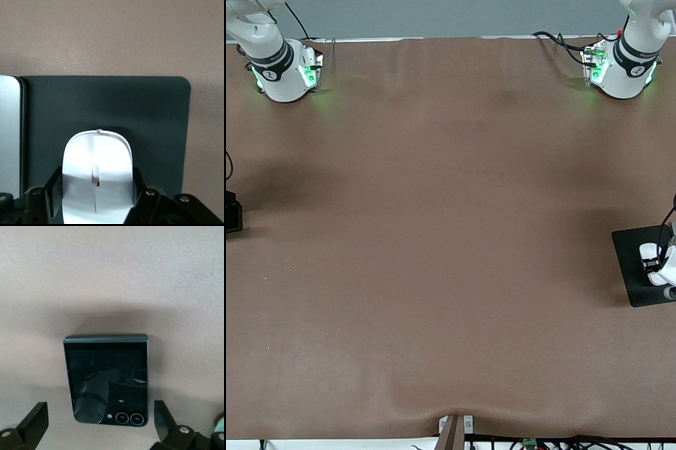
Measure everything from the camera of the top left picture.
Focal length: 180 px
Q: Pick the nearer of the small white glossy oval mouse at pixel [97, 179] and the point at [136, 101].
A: small white glossy oval mouse at pixel [97, 179]
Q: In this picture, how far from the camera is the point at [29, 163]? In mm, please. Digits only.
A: 181
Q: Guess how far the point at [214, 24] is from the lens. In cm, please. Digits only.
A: 15.2
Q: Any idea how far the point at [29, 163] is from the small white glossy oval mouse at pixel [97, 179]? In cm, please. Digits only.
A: 9.0
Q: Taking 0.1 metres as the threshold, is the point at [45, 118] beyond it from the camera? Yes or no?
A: Yes
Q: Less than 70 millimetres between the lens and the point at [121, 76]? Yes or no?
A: No
